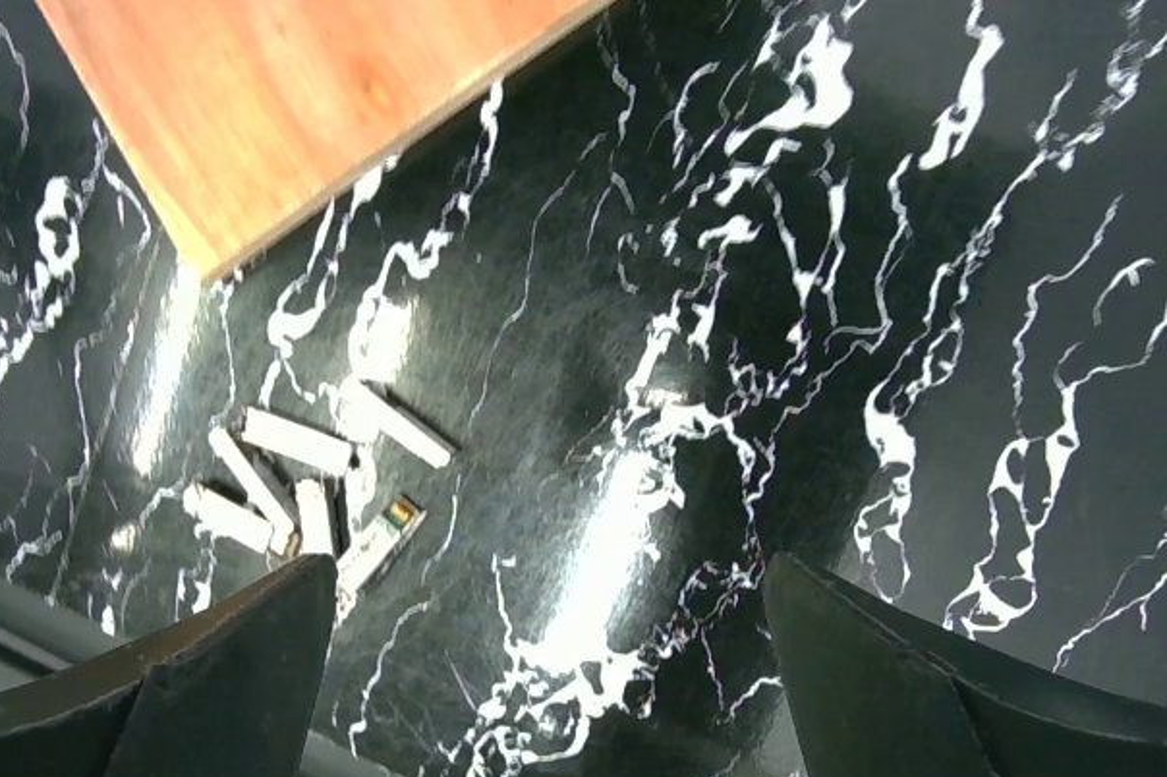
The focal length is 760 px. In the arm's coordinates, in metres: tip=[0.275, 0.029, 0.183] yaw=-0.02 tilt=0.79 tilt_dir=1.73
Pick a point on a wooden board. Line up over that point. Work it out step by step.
Wooden board: pixel (246, 107)
Going straight down, the gripper lands at: (624, 476)
Offset right in the picture: about -0.161 m
Offset up in the picture: about 0.159 m
Picture right, in the arm's axes = (cos(yaw), sin(yaw)) = (cos(-0.02), sin(-0.02)) = (1.000, -0.020)
Picture up, in the arm's axes = (-sin(yaw), cos(yaw)) = (0.020, 1.000)
Move = offset right * picture right + offset up * picture up = -0.161 * (1.000, -0.020) + 0.159 * (0.020, 1.000) = (-0.158, 0.162) m
Target = tip + move = (0.275, 0.029) + (-0.158, 0.162) = (0.117, 0.191) m
Length of the move = sqrt((-0.158)^2 + 0.162^2) = 0.226 m
Lined up before moving (within 0.02 m)? 0.226 >= 0.02, so no
